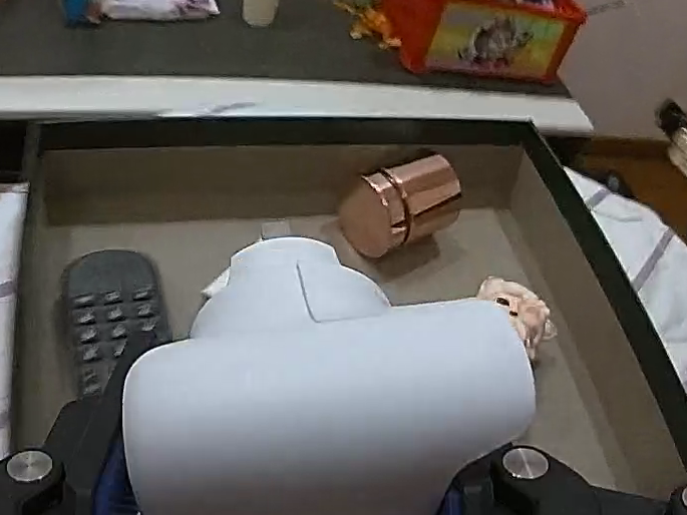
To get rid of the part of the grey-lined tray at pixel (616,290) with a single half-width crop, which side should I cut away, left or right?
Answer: right
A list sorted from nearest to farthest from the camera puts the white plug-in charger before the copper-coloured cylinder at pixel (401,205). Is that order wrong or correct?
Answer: correct
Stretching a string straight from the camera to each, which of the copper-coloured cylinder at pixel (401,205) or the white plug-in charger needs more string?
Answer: the copper-coloured cylinder
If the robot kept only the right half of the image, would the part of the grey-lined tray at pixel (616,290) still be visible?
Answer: yes
